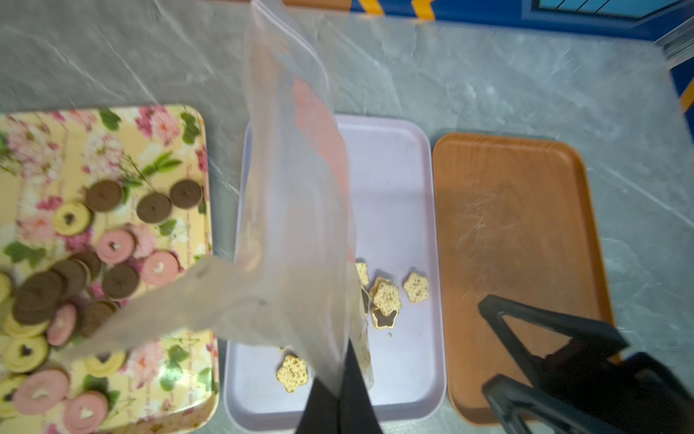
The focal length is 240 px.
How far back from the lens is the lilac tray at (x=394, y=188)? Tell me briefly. About 29.6 cm from the camera.
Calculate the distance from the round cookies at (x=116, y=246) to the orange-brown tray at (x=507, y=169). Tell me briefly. Roughly 45.5 cm in a straight line.
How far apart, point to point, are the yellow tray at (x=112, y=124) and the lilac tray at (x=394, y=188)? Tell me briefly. roughly 31.9 cm
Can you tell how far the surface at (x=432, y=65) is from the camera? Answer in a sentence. The depth is 34.2 cm.
